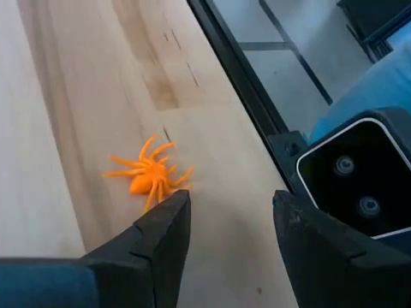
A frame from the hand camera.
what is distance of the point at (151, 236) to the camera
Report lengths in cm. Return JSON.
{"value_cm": 6.8}

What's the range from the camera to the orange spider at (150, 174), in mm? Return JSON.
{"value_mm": 109}

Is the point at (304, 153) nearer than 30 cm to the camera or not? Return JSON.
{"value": true}

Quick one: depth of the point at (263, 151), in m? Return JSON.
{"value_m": 0.142}

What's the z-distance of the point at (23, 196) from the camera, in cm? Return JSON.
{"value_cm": 9.0}

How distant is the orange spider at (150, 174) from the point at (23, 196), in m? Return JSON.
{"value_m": 0.042}

